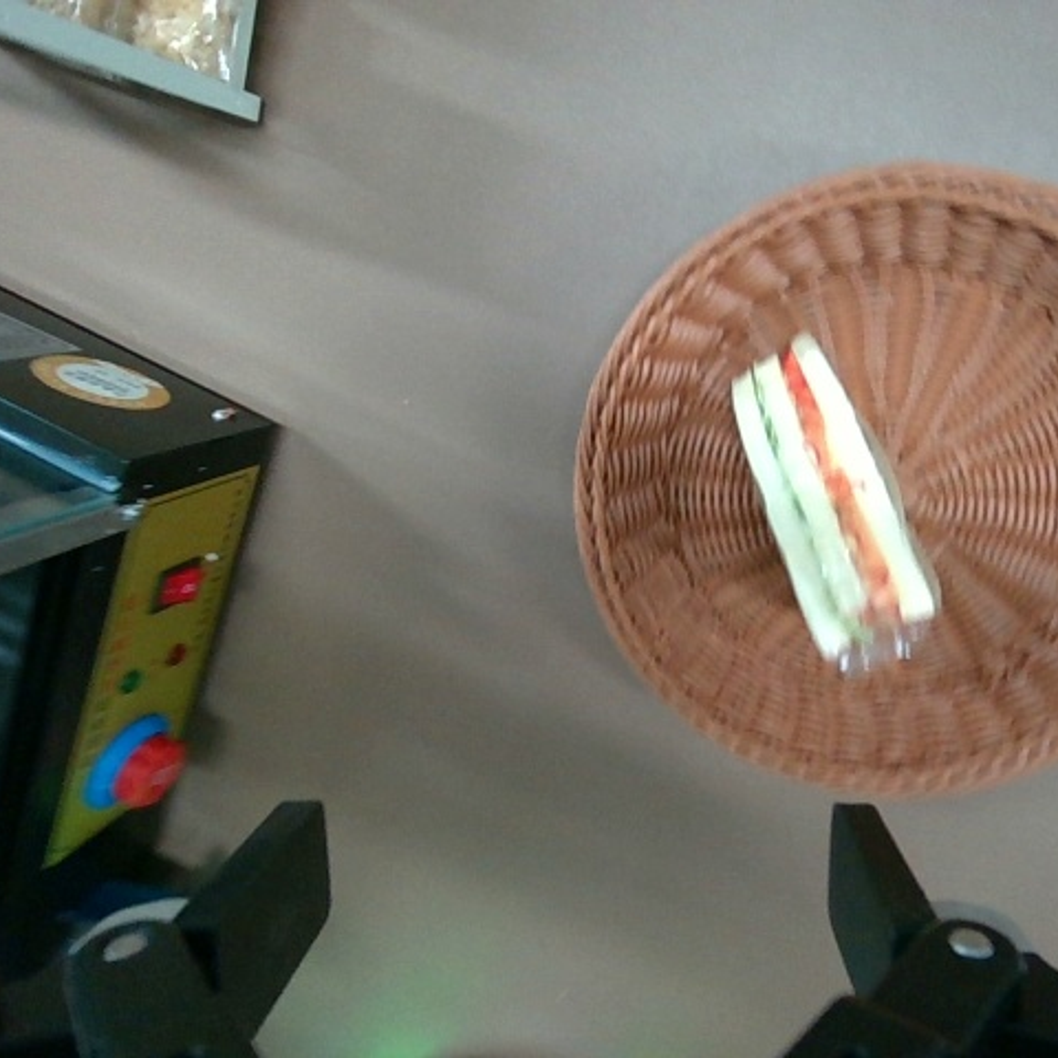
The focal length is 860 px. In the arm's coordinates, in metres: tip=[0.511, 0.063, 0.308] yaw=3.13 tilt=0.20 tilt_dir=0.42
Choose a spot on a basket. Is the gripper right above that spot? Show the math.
Basket: at (1037, 373)
Spot straight below the gripper: (725, 502)
Error right in the image ≈ 0.146 m
Error up in the image ≈ 0.066 m
Image right, in the arm's axes = (cos(yaw), sin(yaw)) = (cos(3.13), sin(3.13)) = (-1.000, 0.012)
Image up, in the arm's axes = (-sin(yaw), cos(yaw)) = (-0.012, -1.000)
Move = error right × image right + error up × image up = 0.146 × (-1.000, 0.012) + 0.066 × (-0.012, -1.000) = (-0.147, -0.064) m
New position = tip + move = (0.511, 0.063) + (-0.147, -0.064) = (0.364, -0.001) m
Distance to move = √((-0.147)² + (-0.064)²) = 0.160 m
Lined up (within 0.02 m)? 0.160 ≥ 0.02, so no
